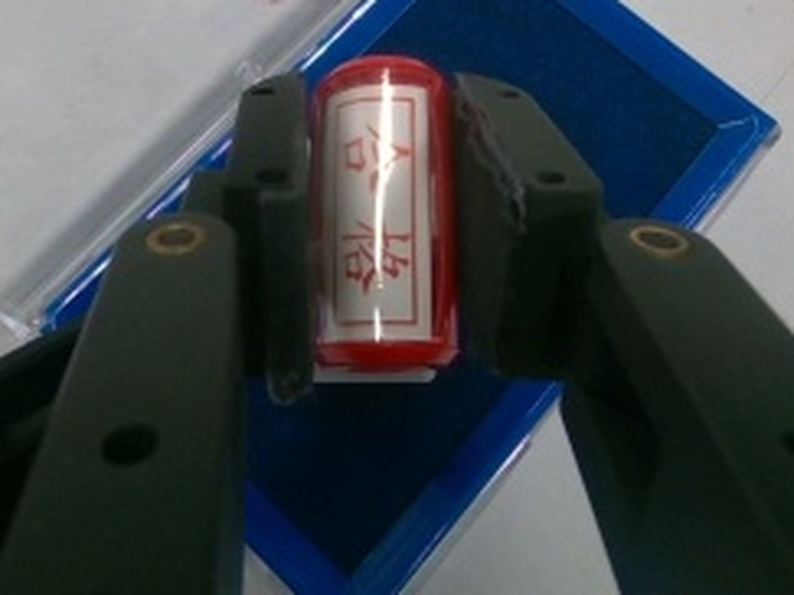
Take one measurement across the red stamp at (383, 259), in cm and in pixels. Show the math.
True span ≈ 4.9 cm
Endpoints: (380, 56), (386, 380)
Span in the image = sqrt((386 - 380)^2 + (380 - 56)^2) = 324 px
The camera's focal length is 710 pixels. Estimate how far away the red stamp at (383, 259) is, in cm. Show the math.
Depth = focal length * true span / span in the image = 710 * 4.9 / 324 = 10.7 cm
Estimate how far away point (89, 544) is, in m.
0.047
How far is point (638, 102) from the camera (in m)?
0.149
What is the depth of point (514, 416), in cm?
13.3
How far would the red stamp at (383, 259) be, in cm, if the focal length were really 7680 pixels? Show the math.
Depth = focal length * true span / span in the image = 7680 * 4.9 / 324 = 116.1 cm
